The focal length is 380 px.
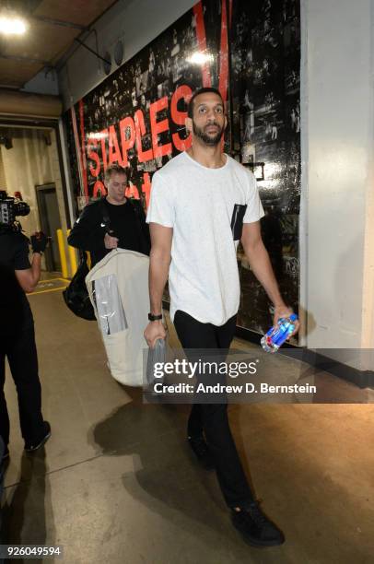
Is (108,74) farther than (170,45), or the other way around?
(108,74)

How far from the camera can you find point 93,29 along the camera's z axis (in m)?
5.67

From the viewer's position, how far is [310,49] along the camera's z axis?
265 cm

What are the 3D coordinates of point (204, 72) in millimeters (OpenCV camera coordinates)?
(169, -2077, 3729)

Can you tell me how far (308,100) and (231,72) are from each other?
3.27ft

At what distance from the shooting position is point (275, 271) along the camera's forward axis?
3.30 m

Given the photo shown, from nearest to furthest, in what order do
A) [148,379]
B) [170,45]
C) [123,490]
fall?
1. [123,490]
2. [148,379]
3. [170,45]

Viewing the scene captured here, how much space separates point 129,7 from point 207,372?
16.7 ft

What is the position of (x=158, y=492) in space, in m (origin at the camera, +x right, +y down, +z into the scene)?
(-0.14, 1.04, 1.85)

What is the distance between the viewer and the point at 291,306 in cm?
320

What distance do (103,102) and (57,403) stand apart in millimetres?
4761

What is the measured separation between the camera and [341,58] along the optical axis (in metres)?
2.47

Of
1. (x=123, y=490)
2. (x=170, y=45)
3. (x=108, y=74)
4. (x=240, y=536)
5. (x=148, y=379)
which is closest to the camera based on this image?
(x=240, y=536)

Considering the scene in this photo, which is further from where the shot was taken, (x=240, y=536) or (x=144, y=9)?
(x=144, y=9)

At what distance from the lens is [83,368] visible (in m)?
3.40

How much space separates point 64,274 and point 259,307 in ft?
19.7

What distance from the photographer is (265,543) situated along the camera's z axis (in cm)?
151

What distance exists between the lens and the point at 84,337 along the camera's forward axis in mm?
4207

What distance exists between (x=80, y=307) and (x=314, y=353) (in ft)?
6.17

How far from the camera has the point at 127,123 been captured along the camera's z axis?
5289mm

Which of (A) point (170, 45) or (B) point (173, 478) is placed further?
(A) point (170, 45)

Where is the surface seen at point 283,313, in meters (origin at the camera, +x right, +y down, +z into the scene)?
(0.45, 0.15, 1.75)

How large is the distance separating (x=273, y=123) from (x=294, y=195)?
63cm
